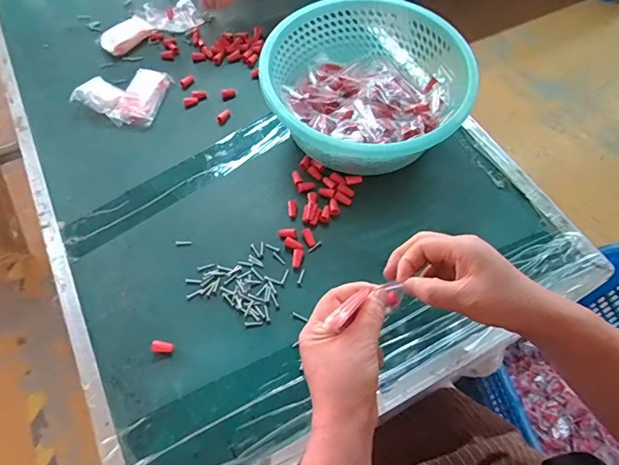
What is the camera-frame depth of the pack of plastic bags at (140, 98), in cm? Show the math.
Edge pixels: (160, 72), (125, 125)
Real size parallel to the image plane ≈ 9.9 cm
Apparent size = √((160 − 125)² + (125 − 72)²) = 64 px
Focal length ≈ 450 px
Depth = focal length × real size ÷ apparent size = 450 × 9.9 ÷ 64 = 69.6 cm
